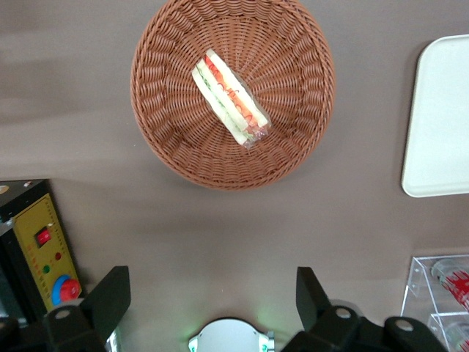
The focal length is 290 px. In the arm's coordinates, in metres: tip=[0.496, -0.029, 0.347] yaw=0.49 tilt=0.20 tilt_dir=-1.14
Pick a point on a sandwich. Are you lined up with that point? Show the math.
Sandwich: at (229, 100)
Spot straight below the gripper: (230, 140)
Error right in the image ≈ 0.003 m
Error up in the image ≈ 0.073 m
Image right, in the arm's axes = (cos(yaw), sin(yaw)) = (cos(0.49), sin(0.49)) = (0.882, 0.471)
Image up, in the arm's axes = (-sin(yaw), cos(yaw)) = (-0.471, 0.882)
Move = error right · image right + error up · image up = 0.003 · (0.882, 0.471) + 0.073 · (-0.471, 0.882) = (-0.032, 0.066) m
Goal = tip + move = (0.496, -0.029) + (-0.032, 0.066) = (0.464, 0.037) m
Length of the move = √((-0.032)² + 0.066²) = 0.073 m
Lined up (within 0.02 m)? 0.073 ≥ 0.02, so no
